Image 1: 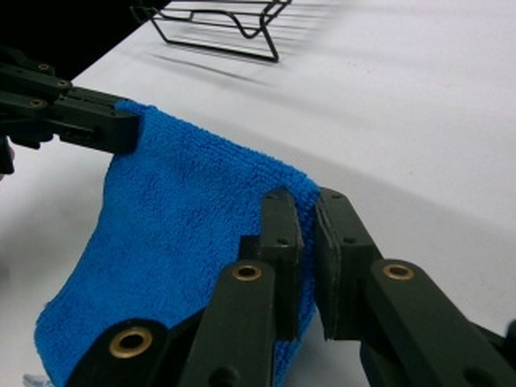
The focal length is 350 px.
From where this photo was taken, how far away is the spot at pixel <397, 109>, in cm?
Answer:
22
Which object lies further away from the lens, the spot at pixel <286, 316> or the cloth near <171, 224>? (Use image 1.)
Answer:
cloth near <171, 224>
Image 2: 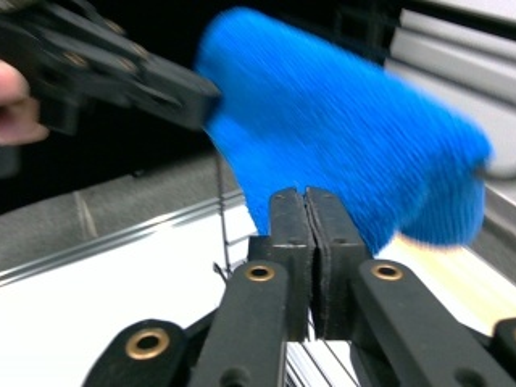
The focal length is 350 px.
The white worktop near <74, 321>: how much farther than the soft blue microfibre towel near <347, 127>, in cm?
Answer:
22
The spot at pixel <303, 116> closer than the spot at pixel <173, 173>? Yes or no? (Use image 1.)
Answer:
No.
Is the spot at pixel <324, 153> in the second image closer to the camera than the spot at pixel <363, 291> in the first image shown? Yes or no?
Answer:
No.
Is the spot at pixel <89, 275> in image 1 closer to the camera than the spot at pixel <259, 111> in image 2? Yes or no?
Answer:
No.
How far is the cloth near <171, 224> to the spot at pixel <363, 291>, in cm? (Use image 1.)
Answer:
12
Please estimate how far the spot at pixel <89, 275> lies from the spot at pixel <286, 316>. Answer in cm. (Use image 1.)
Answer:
16
